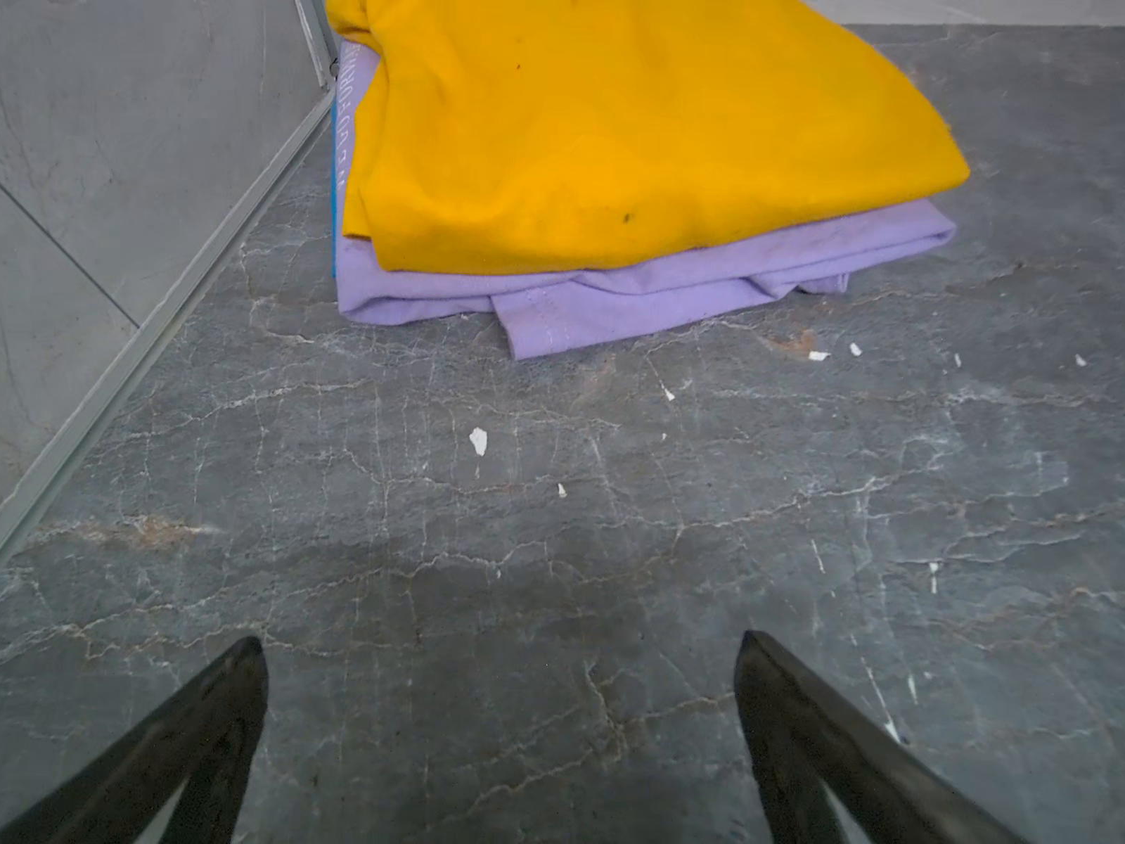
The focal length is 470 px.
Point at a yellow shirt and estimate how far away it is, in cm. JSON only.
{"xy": [575, 133], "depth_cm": 15.6}
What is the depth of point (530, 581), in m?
0.143
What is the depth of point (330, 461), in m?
0.171
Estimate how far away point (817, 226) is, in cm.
17.1
